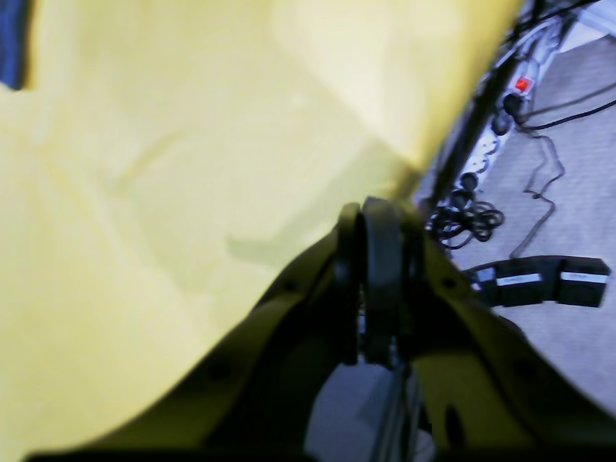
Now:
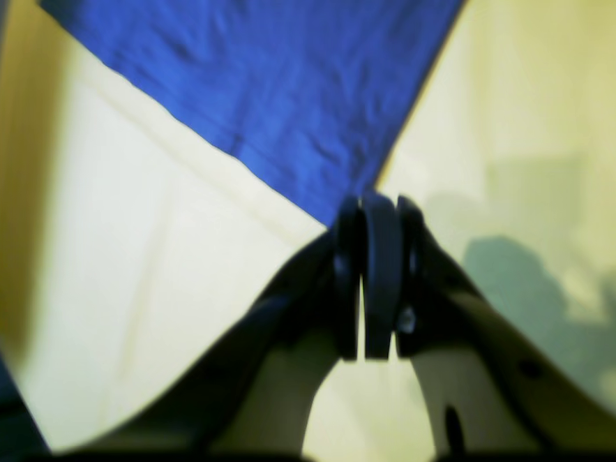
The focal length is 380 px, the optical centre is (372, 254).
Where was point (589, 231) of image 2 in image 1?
[266, 60]
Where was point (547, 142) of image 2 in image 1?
out of view
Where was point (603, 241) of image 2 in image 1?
[280, 70]
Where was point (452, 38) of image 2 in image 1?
out of view
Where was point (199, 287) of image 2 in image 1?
out of view
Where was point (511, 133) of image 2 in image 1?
out of view
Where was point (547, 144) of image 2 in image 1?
out of view
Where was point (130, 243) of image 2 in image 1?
out of view
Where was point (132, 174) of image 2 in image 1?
out of view
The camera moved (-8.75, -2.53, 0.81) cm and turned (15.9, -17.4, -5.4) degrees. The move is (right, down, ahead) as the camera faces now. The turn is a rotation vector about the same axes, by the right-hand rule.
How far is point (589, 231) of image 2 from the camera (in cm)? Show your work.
In image 1: (266, 60)
Lens distortion: small
Corrected for the turn = (266, 60) rotated by (-15.9, 17.4, 5.4) degrees = (400, 180)
Shift in x = 400 - 589 = -189 px
Pixels from centre = 400 - 372 = 28 px
Depth = (focal length * move right - pixels from centre * move ahead) / shift = (380 * (-8.75) - 28 * 0.81) / (-189) = (-3325 - 22.68) / (-189) = -3347.68 / (-189) = 17.7 cm
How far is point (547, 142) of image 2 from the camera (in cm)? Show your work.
In image 1: out of view, so can't triangulate
Depth by eye ≈ 18.2 cm
